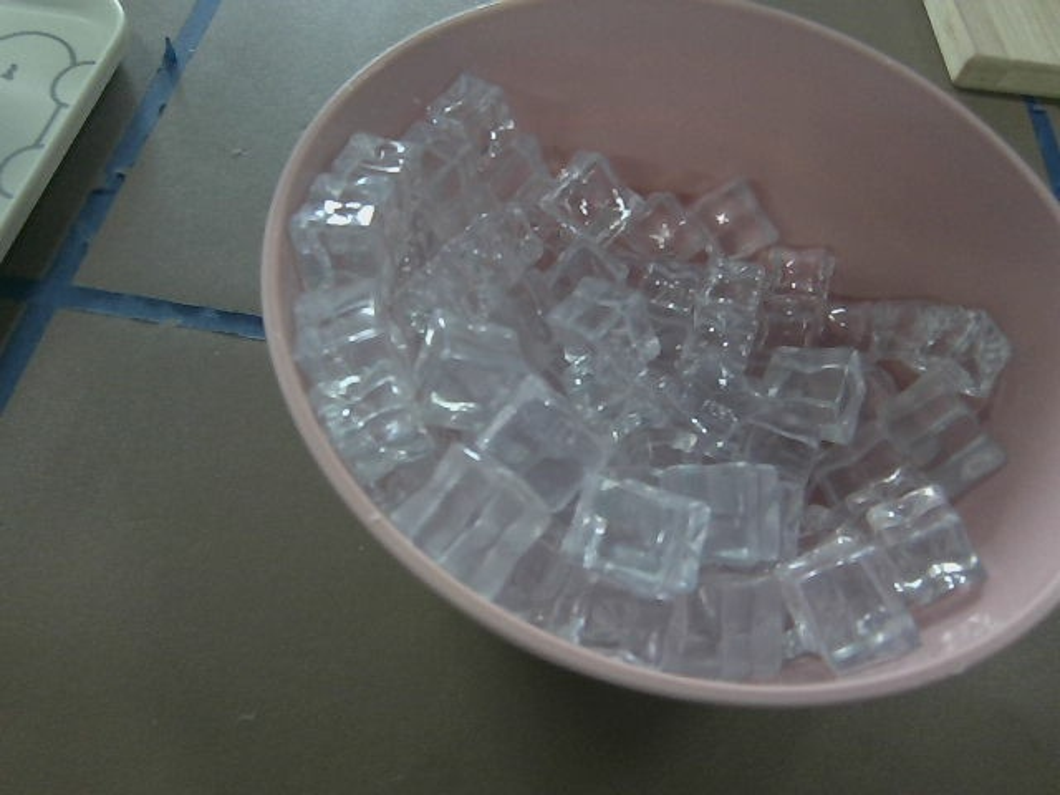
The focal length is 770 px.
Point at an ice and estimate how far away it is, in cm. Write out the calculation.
Pixel: (638, 534)
Endpoints: (575, 516), (699, 557)
Size in the image = √((699 − 575)² + (557 − 516)²) = 131 px
True size ≈ 2.9 cm
Distance = focal length × true size / size in the image = 770 × 2.9 / 131 = 17.0 cm
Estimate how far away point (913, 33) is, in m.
0.399
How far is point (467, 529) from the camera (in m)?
0.158
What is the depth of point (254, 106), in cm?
32.4
